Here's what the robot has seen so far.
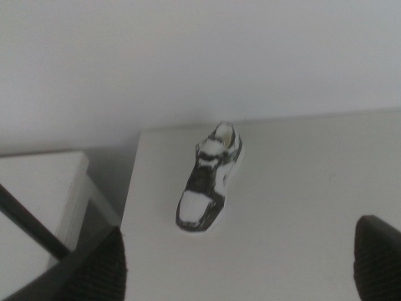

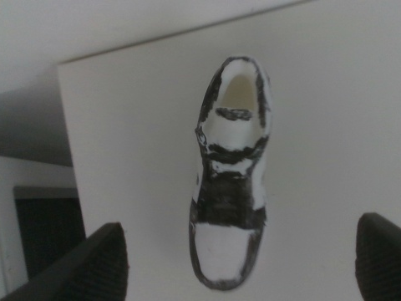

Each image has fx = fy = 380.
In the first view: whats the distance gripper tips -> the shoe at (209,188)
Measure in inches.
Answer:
~14 in.
